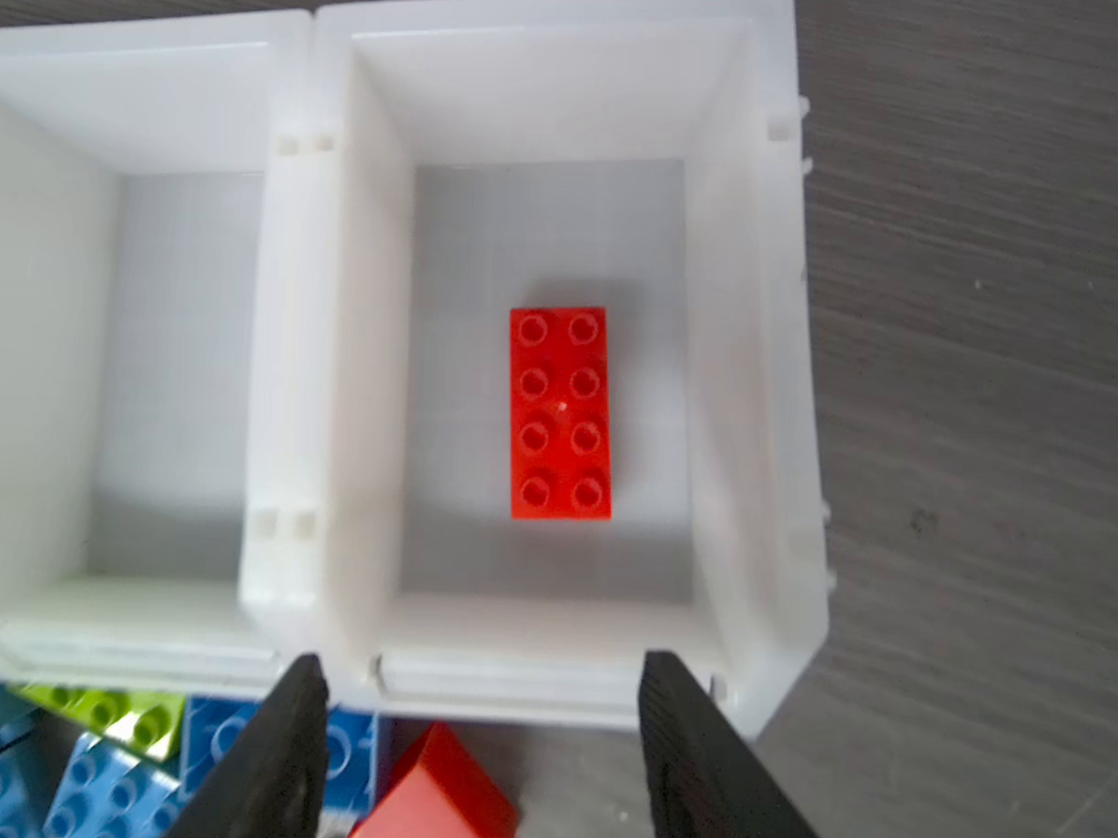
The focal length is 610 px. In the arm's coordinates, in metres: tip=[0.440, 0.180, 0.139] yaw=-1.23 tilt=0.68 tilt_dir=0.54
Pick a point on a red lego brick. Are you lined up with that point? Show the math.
Red lego brick: pixel (561, 412)
Going straight down, the gripper lands at: (537, 562)
Gap right in the image ≈ 0.010 m
Gap up in the image ≈ 0.045 m
Image right, in the arm's axes = (cos(yaw), sin(yaw)) = (cos(-1.23), sin(-1.23)) = (0.334, -0.942)
Image up, in the arm's axes = (-sin(yaw), cos(yaw)) = (0.942, 0.334)
Move = gap right * image right + gap up * image up = 0.010 * (0.334, -0.942) + 0.045 * (0.942, 0.334) = (0.046, 0.006) m
Goal = tip + move = (0.440, 0.180) + (0.046, 0.006) = (0.486, 0.186) m
Length of the move = sqrt(0.046^2 + 0.006^2) = 0.046 m
Lined up (within 0.02 m)? 0.046 >= 0.02, so no
